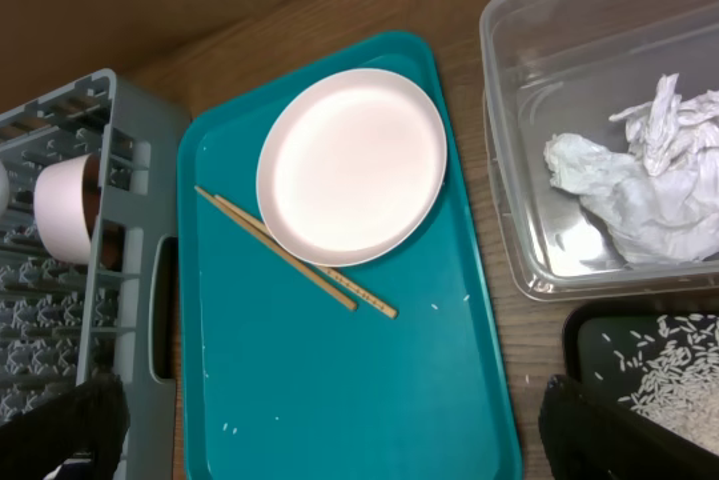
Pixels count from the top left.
If the end effector wanted to touch the teal tray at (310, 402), how should it shift along each of its own axes, in millimeters? Answer: left by 19 millimeters, then down by 217 millimeters, then forward by 214 millimeters
Is the plate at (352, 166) found on the right side of the jaws from the camera's view? Answer: yes
What advance is still needed to bring the fingertips level with the crumpled white napkin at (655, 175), in millimeters? Answer: 190 millimeters
What's the left-right separation from the fingertips to the crumpled white napkin, in millimeters? Answer: right by 202 millimeters
